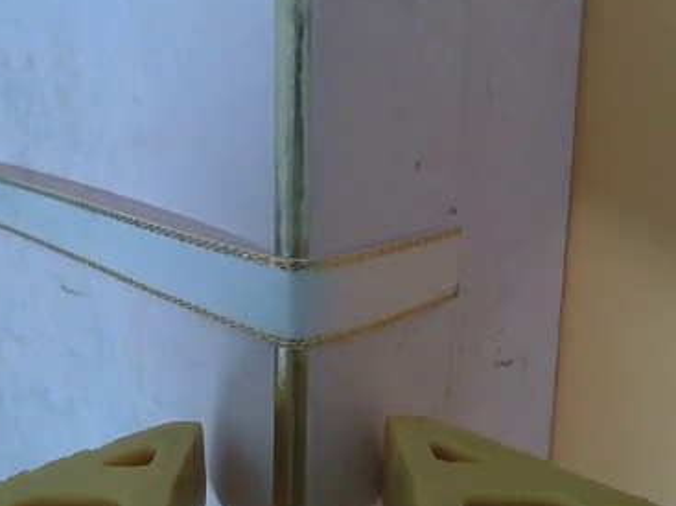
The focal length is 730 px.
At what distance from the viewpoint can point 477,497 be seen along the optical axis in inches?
2.93

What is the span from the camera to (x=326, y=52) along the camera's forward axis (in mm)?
73

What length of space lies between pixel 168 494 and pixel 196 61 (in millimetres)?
48

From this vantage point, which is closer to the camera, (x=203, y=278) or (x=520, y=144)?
(x=203, y=278)

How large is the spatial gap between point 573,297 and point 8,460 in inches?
4.59

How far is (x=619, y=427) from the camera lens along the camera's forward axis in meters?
0.133

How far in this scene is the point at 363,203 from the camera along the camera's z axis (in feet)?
0.274

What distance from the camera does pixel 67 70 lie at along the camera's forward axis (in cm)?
10.5

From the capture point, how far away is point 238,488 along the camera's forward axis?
0.305ft

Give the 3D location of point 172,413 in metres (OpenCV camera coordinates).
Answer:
(-0.023, 0.022, 0.101)

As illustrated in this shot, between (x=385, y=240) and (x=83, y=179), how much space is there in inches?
1.94

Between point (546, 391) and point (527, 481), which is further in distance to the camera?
point (546, 391)

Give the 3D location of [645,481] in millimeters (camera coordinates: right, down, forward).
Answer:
(53, 39, 132)

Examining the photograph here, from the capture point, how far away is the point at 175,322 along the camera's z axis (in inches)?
3.76

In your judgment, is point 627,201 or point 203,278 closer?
point 203,278

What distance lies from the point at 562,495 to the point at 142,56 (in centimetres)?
7.0

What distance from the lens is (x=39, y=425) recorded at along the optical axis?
134 mm

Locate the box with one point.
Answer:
[93, 67]
